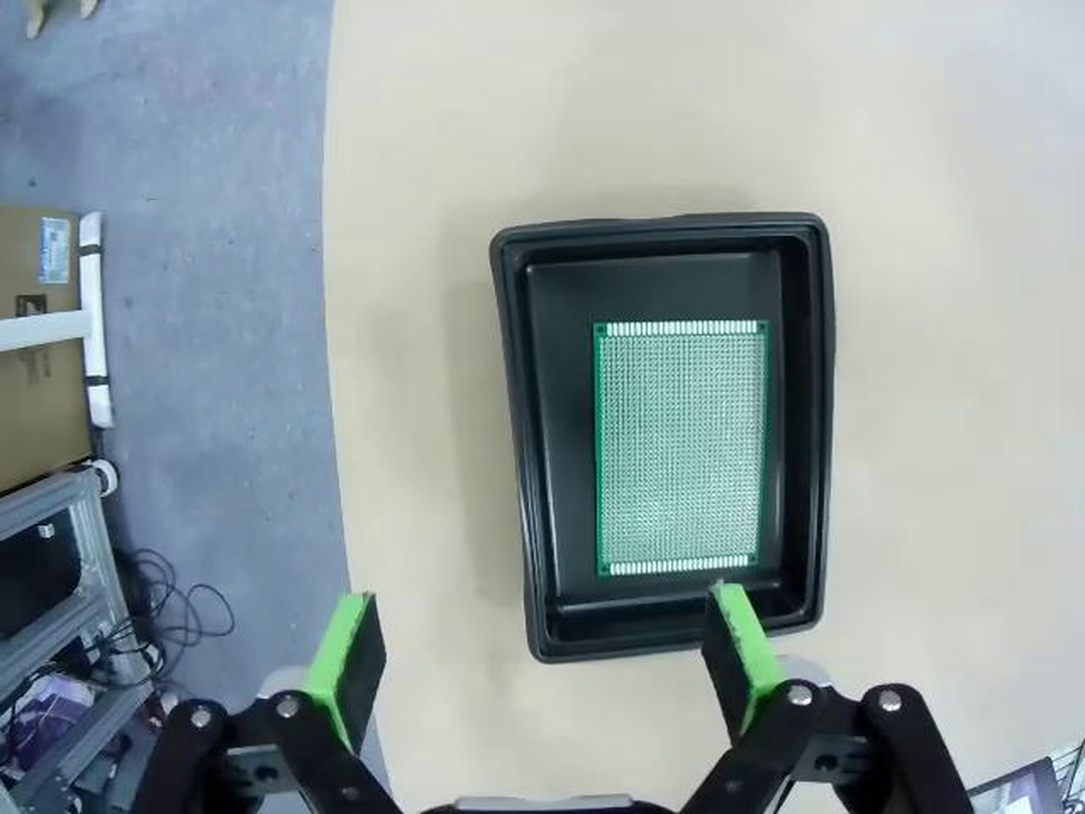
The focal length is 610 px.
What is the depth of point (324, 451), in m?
1.165
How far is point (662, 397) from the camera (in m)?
0.266
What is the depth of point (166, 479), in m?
1.185
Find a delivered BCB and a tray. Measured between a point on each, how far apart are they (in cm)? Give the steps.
Delivered BCB: at (682, 446), depth ≈ 27.1 cm
Tray: at (523, 438), depth ≈ 24.1 cm
Difference across the image ≈ 7.1 cm
Depth difference = 27.1 - 24.1 = 3.0 cm
Distance = √(difference across the image² + depth difference²) = √(7.1² + 3.0²) = 7.7 cm
